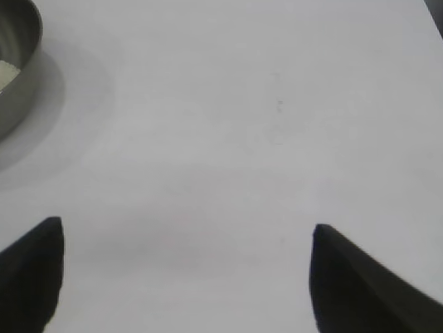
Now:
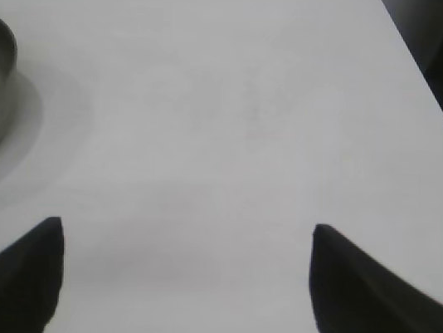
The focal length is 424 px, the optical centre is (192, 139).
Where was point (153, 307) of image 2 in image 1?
[168, 298]
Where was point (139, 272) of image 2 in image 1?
[155, 261]
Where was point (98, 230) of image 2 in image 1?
[115, 216]
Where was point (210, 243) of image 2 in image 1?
[228, 237]
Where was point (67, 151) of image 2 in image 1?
[88, 134]
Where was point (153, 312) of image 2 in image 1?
[167, 303]
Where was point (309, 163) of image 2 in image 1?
[335, 160]
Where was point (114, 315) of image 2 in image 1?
[128, 303]
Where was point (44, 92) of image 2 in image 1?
[67, 72]
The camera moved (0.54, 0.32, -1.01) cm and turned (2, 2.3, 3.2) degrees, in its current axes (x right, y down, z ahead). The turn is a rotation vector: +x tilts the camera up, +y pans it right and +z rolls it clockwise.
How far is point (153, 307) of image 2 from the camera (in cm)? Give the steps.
Match in image 1: (168, 298)
Lens distortion: small
With the camera's turn undone = (168, 298) rotated by (-2, -2.3, -3.2) degrees = (160, 317)
Shift in y = 317 - 307 = 10 px
Pixels from centre = 317 - 139 = 178 px
Depth = (focal length · move down - pixels from centre · move ahead) / shift = (424 · 0.32 - 178 · (-1.01)) / 10 = (135.68 - (-179.78)) / 10 = 315.46 / 10 = 31.5 cm
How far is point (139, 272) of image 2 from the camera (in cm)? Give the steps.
Match in image 1: (155, 261)
Lens distortion: small
With the camera's turn undone = (155, 261) rotated by (-2, -2.3, -3.2) degrees = (145, 280)
Shift in y = 280 - 272 = 8 px, too small to triangulate
Depth by eye ≈ 33.9 cm
